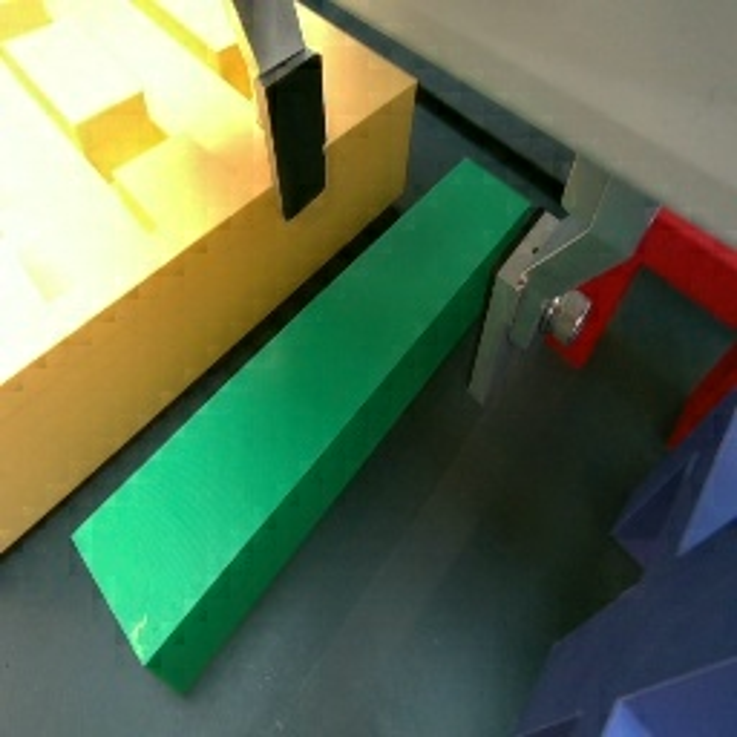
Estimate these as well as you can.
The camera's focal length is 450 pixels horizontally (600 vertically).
From the lens, the surface at [194, 289] is about 16.6 centimeters away.
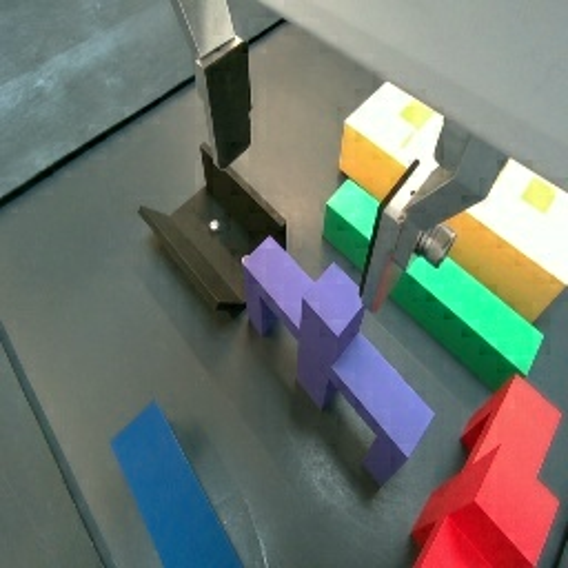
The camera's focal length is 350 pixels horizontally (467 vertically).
From the lens, the fixture at [205, 234] is about 36.2 centimeters away.
